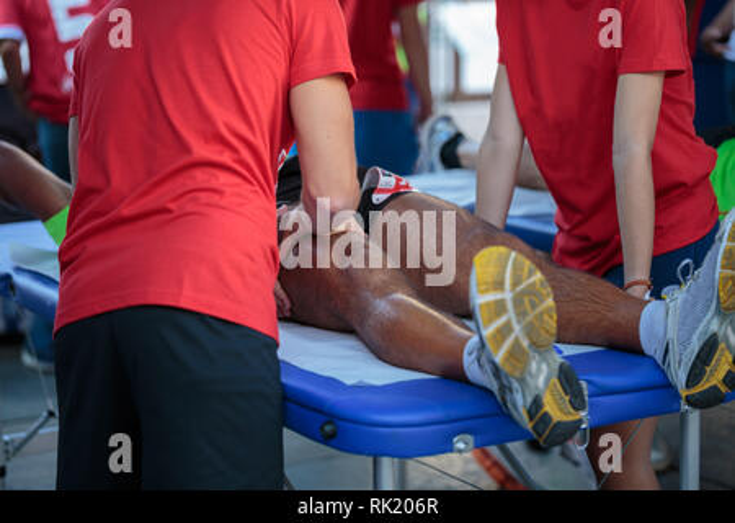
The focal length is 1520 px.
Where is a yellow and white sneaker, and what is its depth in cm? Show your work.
Location: (523, 345)
Endpoints: (490, 247), (557, 443)
Apparent size = sqrt((557 - 490)^2 + (443 - 247)^2) = 207 px
True size: about 27.2 cm
Distance from the camera = focal length * true size / apparent size = 1520 * 27.2 / 207 = 199.7 cm
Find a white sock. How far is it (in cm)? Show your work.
Location: (654, 329)
Endpoints: (654, 301), (654, 358)
Apparent size = 358 - 301 = 57 px
True size: about 8.5 cm
Distance from the camera = focal length * true size / apparent size = 1520 * 8.5 / 57 = 226.7 cm
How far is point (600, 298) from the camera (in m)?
2.365
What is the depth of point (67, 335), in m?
2.064
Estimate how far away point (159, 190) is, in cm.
203.5
